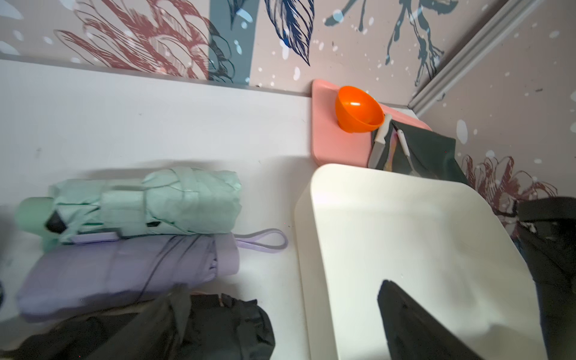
<question>Picture the gripper moving 80 cm forward the way it points: would its fingertips end up past the pink tray near (339, 146)?
A. Yes
B. No</question>
<answer>A</answer>
<question>Should the gripper move right or left so that it ends up farther from the orange bowl near (358, 110)?
A. right
B. left</question>
<answer>B</answer>
<question>Give the sideways direction in the photo in which the pink tray near (339, 146) must be moved to align with the gripper.
A. right
B. left</question>
<answer>B</answer>
